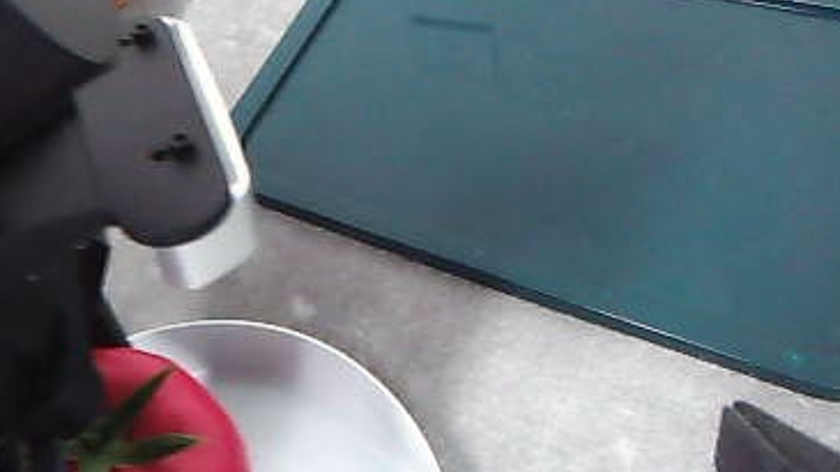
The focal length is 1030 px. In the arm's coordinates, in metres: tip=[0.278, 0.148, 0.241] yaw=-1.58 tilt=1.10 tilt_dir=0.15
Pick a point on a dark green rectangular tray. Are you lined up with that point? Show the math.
Dark green rectangular tray: pixel (629, 134)
Going straight down, the gripper lands: below the picture
Offset right in the picture ≈ 0.054 m
Offset up in the picture ≈ 0.211 m
Picture right, in the arm's axes = (cos(yaw), sin(yaw)) = (cos(-1.58), sin(-1.58)) = (-0.009, -1.000)
Picture up, in the arm's axes = (-sin(yaw), cos(yaw)) = (1.000, -0.009)
Move = offset right × picture right + offset up × picture up = 0.054 × (-0.009, -1.000) + 0.211 × (1.000, -0.009) = (0.211, -0.056) m
New position = tip + move = (0.278, 0.148) + (0.211, -0.056) = (0.489, 0.092) m
Length of the move = √(0.211² + (-0.056)²) = 0.218 m
Lined up (within 0.02 m)? 0.218 ≥ 0.02, so no
